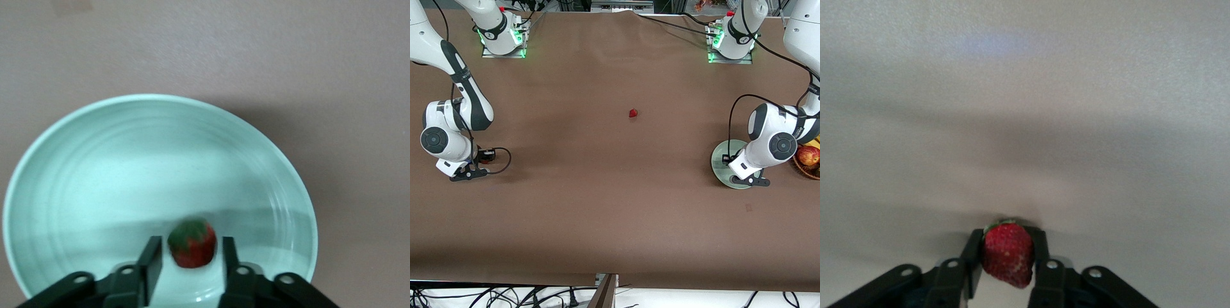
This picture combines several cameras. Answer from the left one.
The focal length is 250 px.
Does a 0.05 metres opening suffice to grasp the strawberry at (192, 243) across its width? yes
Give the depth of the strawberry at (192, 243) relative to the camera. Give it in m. Estimated at 0.156 metres.
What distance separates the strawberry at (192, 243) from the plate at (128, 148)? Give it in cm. They're about 7.3 centimetres apart.
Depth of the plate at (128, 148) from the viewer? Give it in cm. Estimated at 15.9 centimetres.
